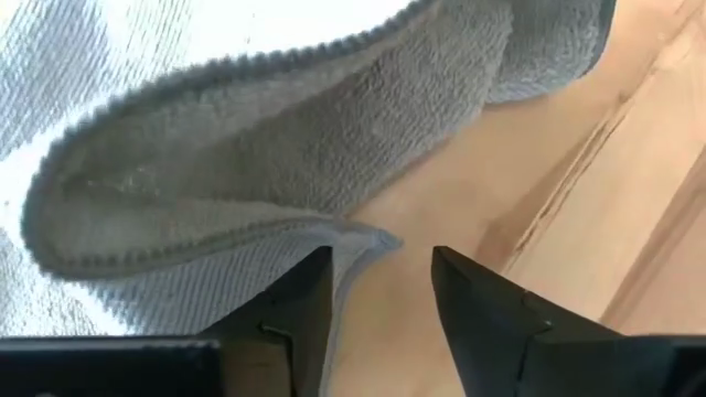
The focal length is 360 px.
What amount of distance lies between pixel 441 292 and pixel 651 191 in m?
0.127

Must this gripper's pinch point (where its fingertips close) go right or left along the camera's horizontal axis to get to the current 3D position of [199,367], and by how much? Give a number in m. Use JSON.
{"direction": "left", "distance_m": 0.026}

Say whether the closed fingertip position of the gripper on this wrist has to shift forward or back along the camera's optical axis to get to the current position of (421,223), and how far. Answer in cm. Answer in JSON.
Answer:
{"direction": "forward", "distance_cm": 3.8}

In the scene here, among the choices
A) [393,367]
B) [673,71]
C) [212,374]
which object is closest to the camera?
[212,374]

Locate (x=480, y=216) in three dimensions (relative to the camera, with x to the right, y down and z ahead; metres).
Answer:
(0.052, 0.006, 0.150)

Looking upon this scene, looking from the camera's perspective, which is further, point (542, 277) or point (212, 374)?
point (542, 277)

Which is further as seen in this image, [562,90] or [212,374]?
[562,90]

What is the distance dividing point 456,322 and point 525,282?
0.075 metres

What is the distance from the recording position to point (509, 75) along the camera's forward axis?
141 mm

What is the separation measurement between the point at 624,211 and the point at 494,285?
11.7 cm

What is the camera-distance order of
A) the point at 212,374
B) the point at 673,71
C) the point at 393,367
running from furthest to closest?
1. the point at 673,71
2. the point at 393,367
3. the point at 212,374

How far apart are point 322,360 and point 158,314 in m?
0.047

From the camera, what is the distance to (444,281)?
0.095 m

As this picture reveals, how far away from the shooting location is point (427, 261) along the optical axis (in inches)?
5.71

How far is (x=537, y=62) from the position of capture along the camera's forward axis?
0.137 metres

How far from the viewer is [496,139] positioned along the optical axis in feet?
0.509

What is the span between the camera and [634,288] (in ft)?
0.491

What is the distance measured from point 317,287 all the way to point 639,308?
148 mm

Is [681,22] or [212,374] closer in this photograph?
[212,374]

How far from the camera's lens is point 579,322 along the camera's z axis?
62mm

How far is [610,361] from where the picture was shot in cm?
4.3

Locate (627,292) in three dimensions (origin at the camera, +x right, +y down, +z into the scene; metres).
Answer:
(0.114, 0.038, 0.149)

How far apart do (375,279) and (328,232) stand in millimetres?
33

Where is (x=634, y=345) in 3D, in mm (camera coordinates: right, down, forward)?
(31, 16, 39)

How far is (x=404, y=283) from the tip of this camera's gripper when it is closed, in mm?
37

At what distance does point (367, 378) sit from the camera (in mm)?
137

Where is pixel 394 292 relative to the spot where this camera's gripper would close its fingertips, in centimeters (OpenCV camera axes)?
(0.5, 1.7, 3.2)
